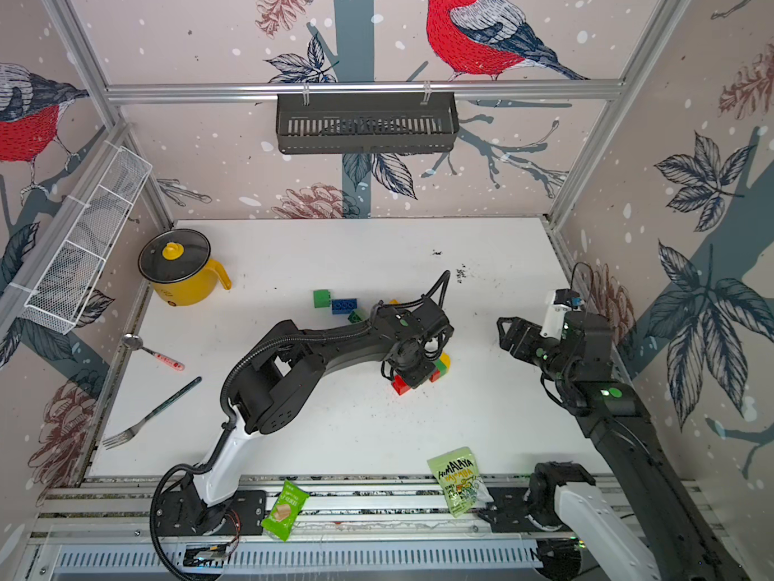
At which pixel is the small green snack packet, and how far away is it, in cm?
(288, 505), 74.5 cm
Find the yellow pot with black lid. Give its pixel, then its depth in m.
(178, 264), 1.008 m
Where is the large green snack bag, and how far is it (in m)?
(457, 471), 0.784 m
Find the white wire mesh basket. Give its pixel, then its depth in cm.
(98, 224), 94.9 cm
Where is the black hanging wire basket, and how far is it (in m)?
(306, 123), 0.955 m
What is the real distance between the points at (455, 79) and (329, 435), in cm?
84.8
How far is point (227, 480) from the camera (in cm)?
62.1
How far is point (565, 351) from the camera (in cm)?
62.6
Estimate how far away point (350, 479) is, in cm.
80.6
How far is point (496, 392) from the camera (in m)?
0.892
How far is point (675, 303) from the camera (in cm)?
79.7
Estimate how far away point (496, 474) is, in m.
0.806
